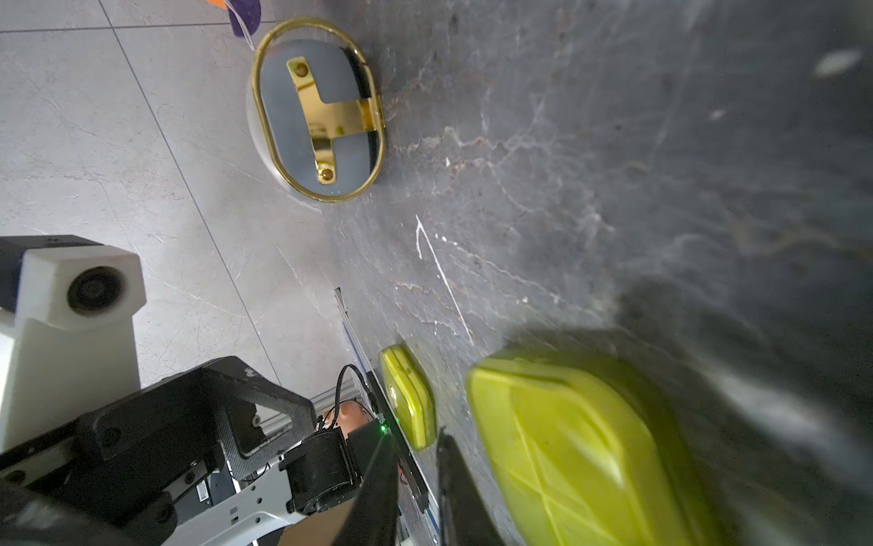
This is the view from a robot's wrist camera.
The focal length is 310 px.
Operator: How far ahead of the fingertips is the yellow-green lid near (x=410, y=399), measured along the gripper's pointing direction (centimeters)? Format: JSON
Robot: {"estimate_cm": 11.4}
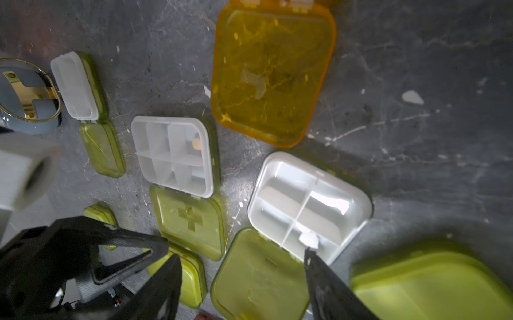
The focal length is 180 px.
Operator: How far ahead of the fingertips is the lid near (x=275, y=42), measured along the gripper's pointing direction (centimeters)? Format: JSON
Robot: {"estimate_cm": 6.4}
